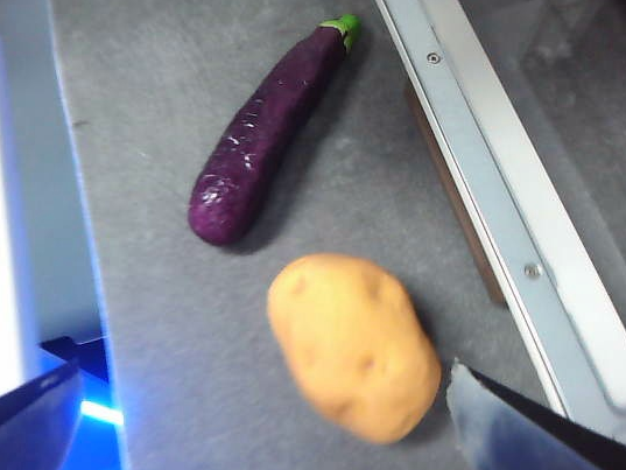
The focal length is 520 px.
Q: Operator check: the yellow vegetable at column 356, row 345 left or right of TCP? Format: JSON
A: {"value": "right"}
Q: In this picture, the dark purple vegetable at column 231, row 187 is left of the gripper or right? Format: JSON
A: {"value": "left"}
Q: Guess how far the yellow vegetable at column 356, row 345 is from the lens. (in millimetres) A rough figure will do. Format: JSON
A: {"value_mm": 221}
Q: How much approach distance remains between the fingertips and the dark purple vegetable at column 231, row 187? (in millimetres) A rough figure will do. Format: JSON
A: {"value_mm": 153}
